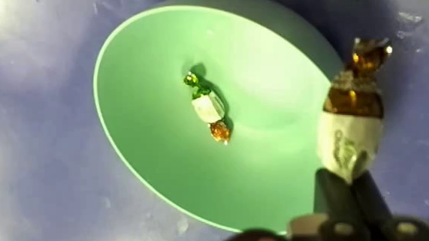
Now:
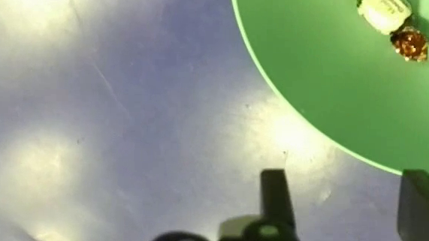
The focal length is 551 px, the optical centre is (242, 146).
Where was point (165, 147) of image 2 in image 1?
[62, 187]
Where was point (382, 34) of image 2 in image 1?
[205, 123]
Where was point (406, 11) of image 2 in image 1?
[222, 113]
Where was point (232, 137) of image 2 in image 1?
[113, 183]
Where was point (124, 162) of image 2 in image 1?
[27, 196]
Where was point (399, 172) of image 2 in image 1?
[208, 224]
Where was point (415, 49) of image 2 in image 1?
[223, 135]
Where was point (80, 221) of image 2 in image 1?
out of view
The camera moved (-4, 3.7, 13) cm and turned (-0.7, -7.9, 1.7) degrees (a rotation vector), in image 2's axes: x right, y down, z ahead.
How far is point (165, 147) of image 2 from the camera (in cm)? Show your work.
In image 1: (62, 187)
Lens distortion: small
With the camera's turn undone = (62, 187) rotated by (0.7, 7.9, -1.7) degrees = (144, 183)
Shift in y = 183 - 147 = 36 px
Pixels from centre = 183 - 146 = 37 px
Depth = (focal length × move down - pixels from centre × move ahead) / shift = (551 × 3.7 - 37 × 13) / 36 = (2038.7 - 481) / 36 = 1557.7 / 36 = 43.3 cm
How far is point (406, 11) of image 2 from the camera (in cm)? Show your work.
In image 1: (222, 113)
Lens distortion: small
With the camera's turn undone = (222, 113) rotated by (0.7, 7.9, -1.7) degrees = (297, 106)
Shift in x = 297 - 406 = -109 px
Pixels from centre = 297 - 242 = 55 px
Depth = (focal length × move right - pixels from centre × move ahead) / shift = (551 × (-4) - 55 × 13) / (-109) = (-2204 - 715) / (-109) = -2919 / (-109) = 26.8 cm
